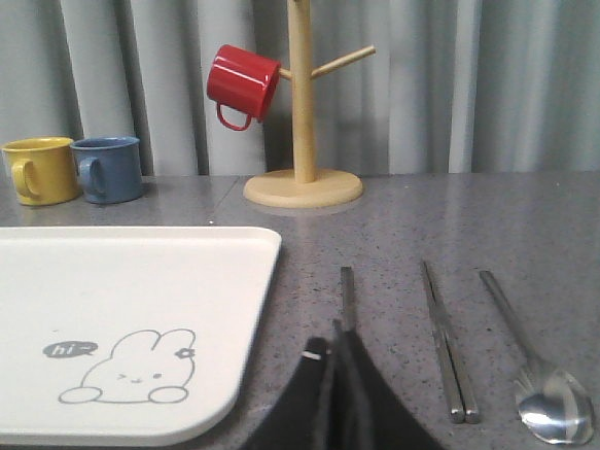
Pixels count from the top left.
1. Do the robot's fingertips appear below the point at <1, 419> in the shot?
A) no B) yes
A)
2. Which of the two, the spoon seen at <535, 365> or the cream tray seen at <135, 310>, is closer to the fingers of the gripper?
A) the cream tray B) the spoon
B)
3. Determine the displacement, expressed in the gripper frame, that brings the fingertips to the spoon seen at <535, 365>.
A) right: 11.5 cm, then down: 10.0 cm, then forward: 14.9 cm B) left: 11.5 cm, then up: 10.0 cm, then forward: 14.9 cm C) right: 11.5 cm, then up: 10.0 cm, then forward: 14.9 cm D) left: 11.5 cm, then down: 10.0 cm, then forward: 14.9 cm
A)
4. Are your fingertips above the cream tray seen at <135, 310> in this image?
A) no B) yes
A)
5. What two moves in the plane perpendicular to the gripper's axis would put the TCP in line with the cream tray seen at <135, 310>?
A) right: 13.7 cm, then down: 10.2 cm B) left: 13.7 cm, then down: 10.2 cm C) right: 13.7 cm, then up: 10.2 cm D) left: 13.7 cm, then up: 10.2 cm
B)
